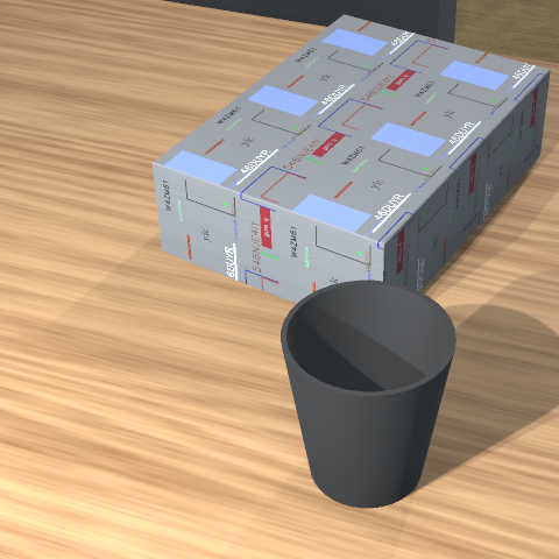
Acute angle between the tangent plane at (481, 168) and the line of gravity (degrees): 0 degrees
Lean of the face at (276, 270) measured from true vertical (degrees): 0 degrees
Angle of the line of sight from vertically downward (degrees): 51 degrees
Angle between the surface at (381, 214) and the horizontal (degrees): 0 degrees
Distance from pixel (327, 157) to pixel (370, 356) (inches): 7 inches
